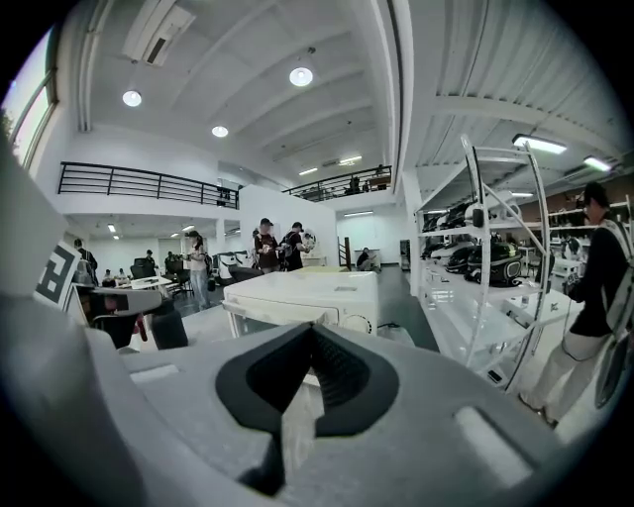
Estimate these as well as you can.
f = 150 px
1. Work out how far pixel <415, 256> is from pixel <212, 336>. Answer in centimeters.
Just about 293.9cm.
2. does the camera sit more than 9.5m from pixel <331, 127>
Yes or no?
No
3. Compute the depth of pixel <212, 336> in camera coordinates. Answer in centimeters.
Pixel <212, 336> sits about 55.0cm away.
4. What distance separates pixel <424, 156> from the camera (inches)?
Pixel <424, 156> sits about 83.6in away.
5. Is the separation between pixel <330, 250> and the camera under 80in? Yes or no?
No
